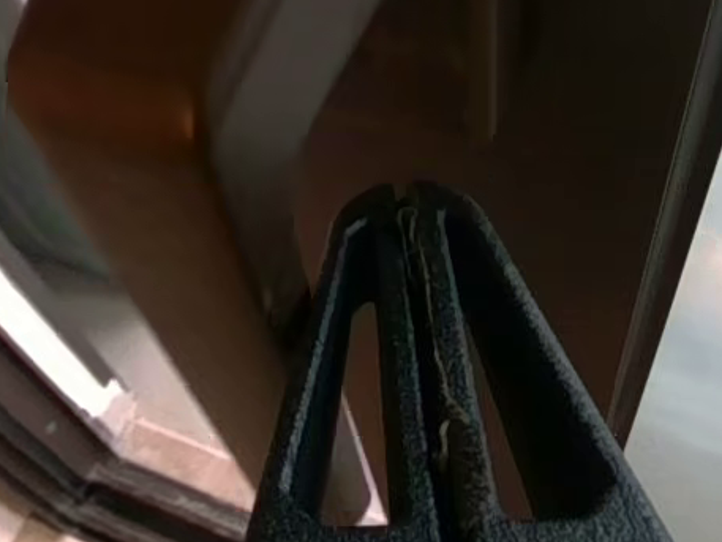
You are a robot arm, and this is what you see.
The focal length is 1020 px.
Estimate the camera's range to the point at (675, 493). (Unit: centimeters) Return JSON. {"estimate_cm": 110.9}
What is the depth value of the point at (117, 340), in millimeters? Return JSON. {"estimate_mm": 1354}
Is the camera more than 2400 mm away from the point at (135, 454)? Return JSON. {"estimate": false}
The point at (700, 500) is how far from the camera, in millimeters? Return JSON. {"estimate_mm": 1102}
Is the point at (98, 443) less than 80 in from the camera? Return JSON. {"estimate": true}
